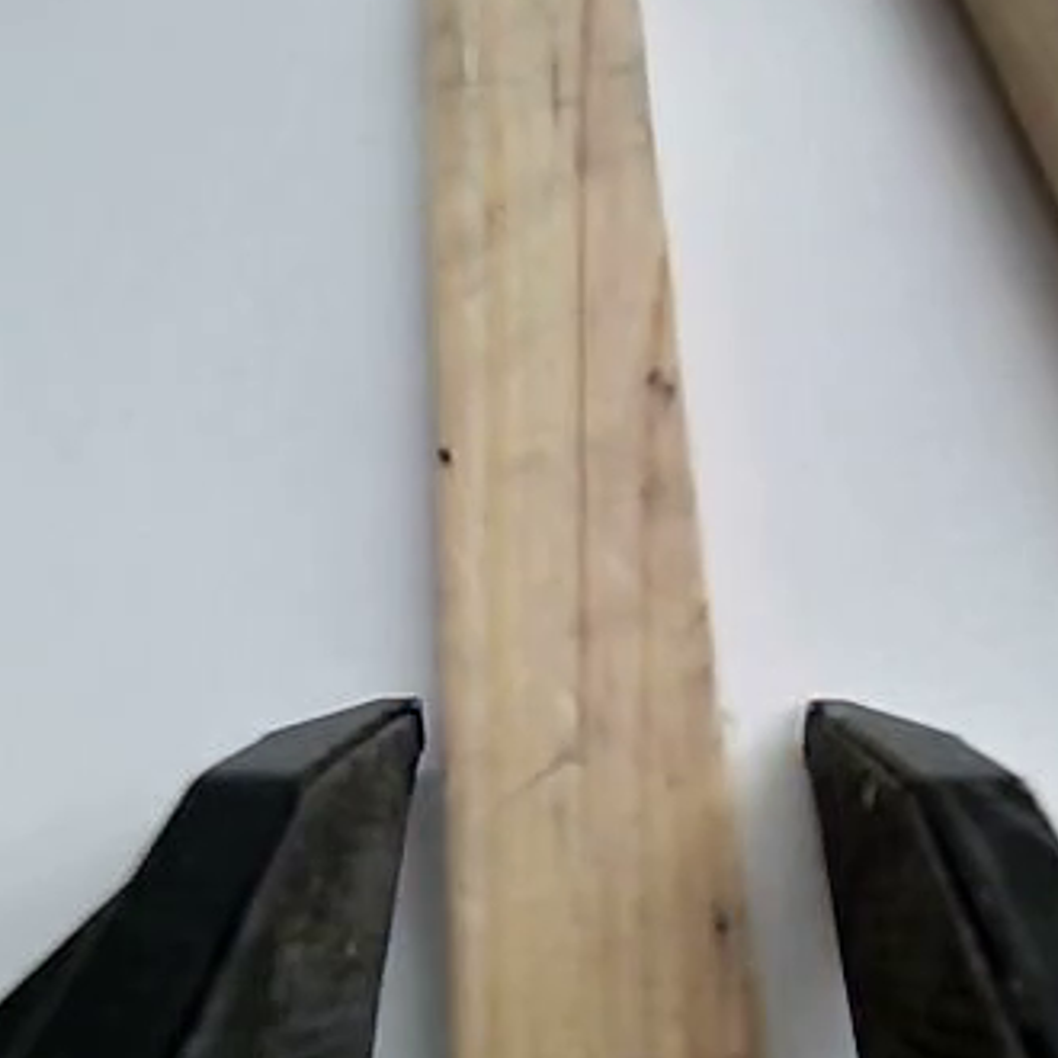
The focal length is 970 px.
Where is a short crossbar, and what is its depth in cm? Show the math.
Pixel: (585, 437)
Endpoints: (438, 487), (691, 473)
Apparent size = sqrt((691 - 438)^2 + (487 - 473)^2) = 253 px
Real size: about 2.7 cm
Distance from the camera = focal length * real size / apparent size = 970 * 2.7 / 253 = 10.4 cm
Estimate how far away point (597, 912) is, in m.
0.089
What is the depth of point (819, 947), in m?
0.099
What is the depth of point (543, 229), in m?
0.111
